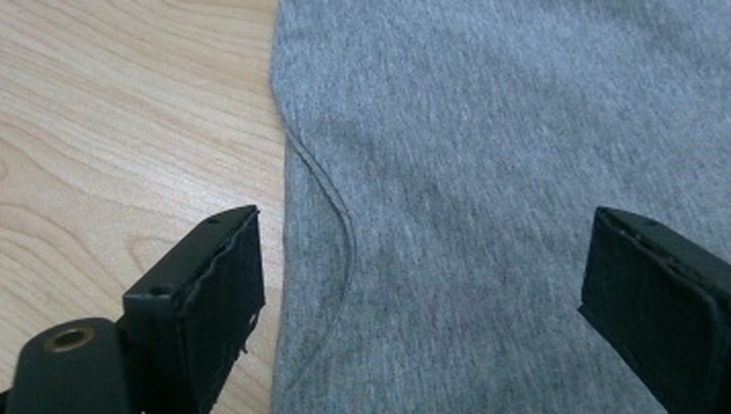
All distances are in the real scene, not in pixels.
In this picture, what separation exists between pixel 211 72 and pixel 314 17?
44 mm

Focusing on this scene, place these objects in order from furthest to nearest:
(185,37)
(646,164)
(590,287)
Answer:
(185,37) → (646,164) → (590,287)

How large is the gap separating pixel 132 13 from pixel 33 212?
3.50 inches

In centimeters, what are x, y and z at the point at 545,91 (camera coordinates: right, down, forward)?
(6.5, -4.2, 15.7)

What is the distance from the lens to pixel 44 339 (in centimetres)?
6.2

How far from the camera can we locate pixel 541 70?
0.160m

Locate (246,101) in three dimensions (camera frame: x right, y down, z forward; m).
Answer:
(-0.043, -0.038, 0.163)

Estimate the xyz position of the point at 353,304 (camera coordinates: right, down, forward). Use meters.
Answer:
(-0.003, 0.028, 0.127)

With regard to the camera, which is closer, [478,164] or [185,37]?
[478,164]

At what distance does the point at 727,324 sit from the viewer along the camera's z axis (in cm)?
5.8

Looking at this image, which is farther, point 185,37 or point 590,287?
point 185,37

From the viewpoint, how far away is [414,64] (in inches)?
6.44

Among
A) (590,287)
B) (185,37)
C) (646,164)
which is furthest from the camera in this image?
(185,37)

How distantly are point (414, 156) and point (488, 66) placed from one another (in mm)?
48

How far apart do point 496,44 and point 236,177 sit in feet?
0.352

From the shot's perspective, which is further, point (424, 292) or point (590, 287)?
point (424, 292)

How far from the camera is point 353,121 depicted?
5.99 inches

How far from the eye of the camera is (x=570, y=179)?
14.3 cm

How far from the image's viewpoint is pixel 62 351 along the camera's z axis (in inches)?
2.35

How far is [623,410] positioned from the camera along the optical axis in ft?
0.371

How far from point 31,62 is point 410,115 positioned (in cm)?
14.6

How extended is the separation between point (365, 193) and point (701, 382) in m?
0.097

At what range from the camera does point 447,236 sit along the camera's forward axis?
13.5 cm
